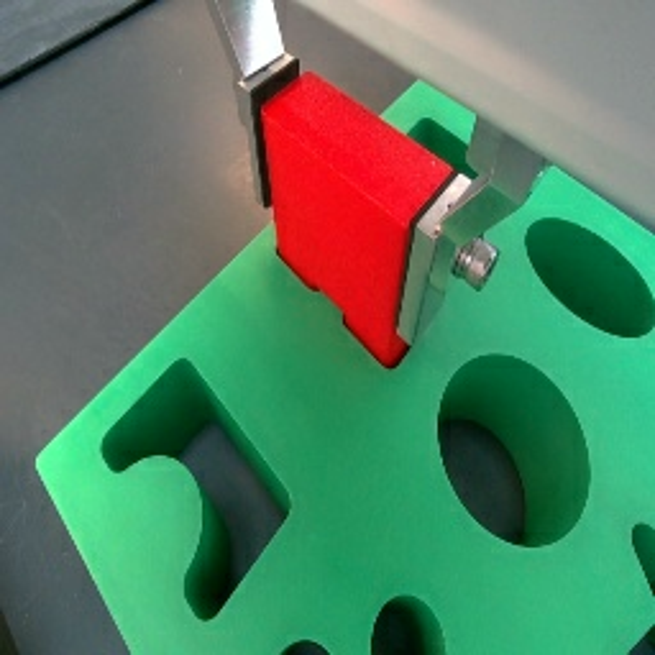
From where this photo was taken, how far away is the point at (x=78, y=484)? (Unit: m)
0.133
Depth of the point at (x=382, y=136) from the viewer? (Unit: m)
0.128
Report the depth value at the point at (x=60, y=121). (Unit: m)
0.281
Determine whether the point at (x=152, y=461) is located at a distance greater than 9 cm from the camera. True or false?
True
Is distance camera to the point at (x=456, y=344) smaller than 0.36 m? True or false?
True
